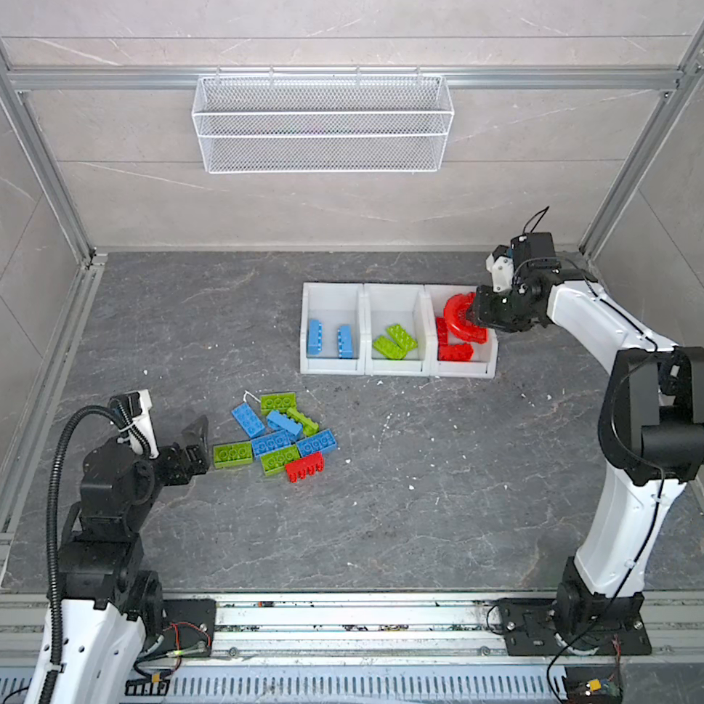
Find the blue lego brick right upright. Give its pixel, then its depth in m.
(315, 328), 1.051 m
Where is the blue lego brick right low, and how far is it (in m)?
(346, 342), 1.031 m
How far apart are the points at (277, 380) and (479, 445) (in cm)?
38.6
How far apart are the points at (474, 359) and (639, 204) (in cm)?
48.6
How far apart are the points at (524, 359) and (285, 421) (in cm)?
49.1
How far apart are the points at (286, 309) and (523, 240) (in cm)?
50.7
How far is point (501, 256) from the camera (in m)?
0.923
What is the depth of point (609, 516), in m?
0.611
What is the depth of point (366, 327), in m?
0.999
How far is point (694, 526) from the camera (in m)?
0.850
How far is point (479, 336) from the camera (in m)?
0.981
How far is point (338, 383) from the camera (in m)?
1.006
